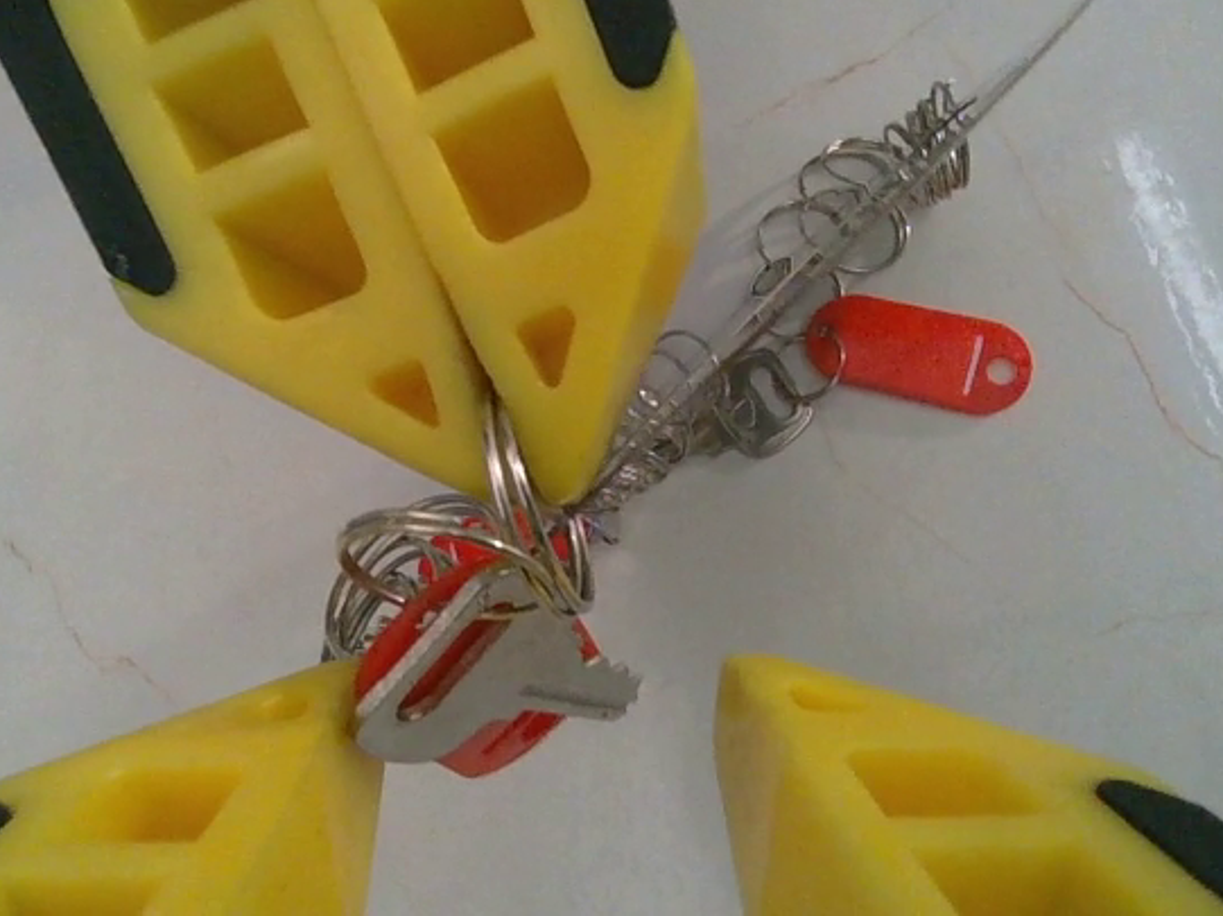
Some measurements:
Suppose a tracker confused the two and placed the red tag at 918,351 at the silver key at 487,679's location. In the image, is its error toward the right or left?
left
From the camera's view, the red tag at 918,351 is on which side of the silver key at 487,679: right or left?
right
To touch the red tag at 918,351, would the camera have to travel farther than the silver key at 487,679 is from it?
yes
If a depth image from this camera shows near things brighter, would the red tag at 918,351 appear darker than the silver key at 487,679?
yes
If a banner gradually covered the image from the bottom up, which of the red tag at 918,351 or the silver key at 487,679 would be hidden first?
the silver key
